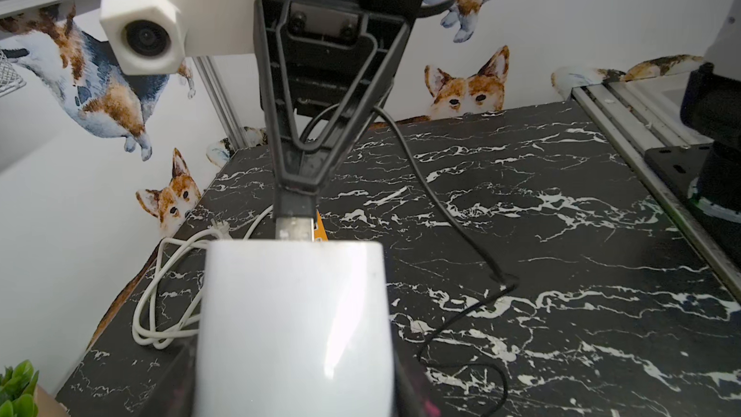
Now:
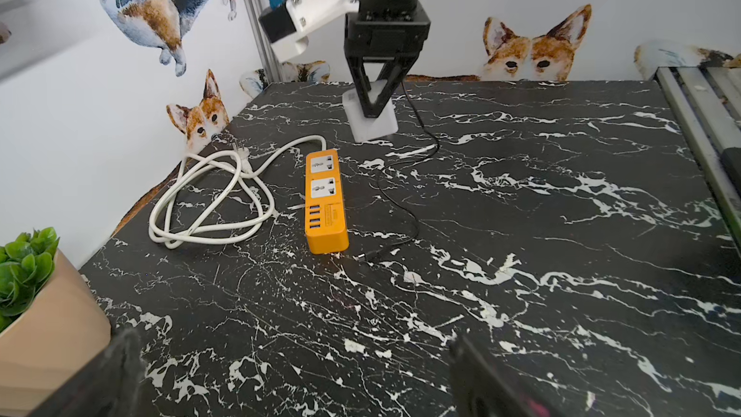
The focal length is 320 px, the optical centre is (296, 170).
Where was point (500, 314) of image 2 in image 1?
[511, 347]
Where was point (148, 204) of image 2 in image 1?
[128, 302]
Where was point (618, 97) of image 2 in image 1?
[549, 118]
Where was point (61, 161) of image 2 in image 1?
[26, 275]
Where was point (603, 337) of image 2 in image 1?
[606, 348]
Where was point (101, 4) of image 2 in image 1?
[60, 106]
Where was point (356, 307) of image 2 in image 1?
hidden
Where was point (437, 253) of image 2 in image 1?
[436, 296]
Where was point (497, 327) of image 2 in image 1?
[511, 361]
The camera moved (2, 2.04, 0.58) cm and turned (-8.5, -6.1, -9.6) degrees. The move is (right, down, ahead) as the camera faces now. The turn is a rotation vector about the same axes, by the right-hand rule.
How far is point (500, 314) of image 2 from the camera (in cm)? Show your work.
Match in image 1: (511, 347)
Lens distortion: small, but non-square pixels can throw off triangulation
Estimated depth ≈ 29.4 cm
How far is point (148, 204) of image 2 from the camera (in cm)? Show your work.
Match in image 1: (128, 302)
Lens distortion: small, but non-square pixels can throw off triangulation
Estimated depth ≈ 56.1 cm
